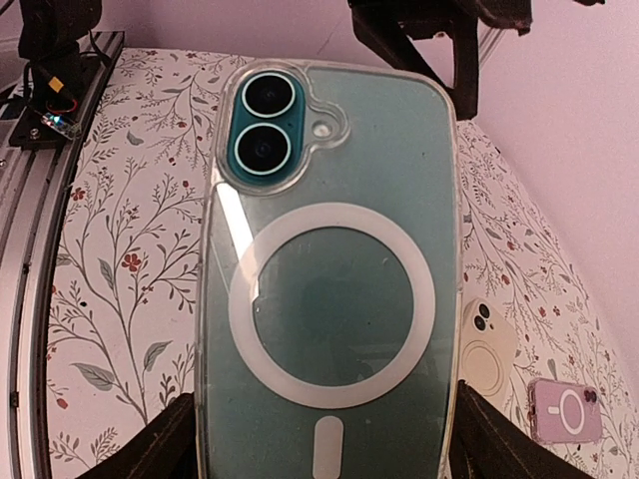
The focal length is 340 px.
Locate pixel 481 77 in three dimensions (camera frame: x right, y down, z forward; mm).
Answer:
(373, -373, 672)

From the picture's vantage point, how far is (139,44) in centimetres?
46.5

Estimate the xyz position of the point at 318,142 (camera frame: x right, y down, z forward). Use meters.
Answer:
(-0.001, -0.026, 0.092)

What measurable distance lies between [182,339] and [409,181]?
19.8 cm

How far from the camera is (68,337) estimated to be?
0.186 meters

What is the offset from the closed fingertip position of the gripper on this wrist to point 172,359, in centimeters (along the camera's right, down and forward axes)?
(-10.4, 3.2, 11.6)

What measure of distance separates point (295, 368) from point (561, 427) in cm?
36.8

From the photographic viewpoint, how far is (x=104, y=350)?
193mm

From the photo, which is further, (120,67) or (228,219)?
(120,67)

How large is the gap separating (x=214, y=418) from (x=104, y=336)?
17.3 cm

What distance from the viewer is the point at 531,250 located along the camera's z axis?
45.1 cm

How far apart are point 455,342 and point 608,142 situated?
605 mm

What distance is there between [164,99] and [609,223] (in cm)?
70.8

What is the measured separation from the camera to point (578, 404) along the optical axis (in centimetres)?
29.2

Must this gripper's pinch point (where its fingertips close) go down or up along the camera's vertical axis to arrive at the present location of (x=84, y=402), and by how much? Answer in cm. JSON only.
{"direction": "down", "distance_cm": 5.6}

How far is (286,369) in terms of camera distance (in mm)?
82

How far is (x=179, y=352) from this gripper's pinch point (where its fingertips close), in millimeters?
160

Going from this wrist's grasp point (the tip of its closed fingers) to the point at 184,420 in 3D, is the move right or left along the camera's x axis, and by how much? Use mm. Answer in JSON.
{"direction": "left", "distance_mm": 37}

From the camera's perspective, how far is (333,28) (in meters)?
0.562

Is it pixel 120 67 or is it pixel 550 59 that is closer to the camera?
pixel 120 67

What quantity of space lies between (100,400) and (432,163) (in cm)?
23.2

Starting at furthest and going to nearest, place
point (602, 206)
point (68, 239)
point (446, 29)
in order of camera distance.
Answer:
point (602, 206) > point (68, 239) > point (446, 29)

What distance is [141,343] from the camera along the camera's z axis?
0.679ft

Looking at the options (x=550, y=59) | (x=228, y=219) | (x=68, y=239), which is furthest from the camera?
(x=550, y=59)

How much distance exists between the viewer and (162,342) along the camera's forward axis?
0.700ft

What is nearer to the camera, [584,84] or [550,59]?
[584,84]

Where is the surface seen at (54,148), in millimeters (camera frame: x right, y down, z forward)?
(-274, -92, 267)
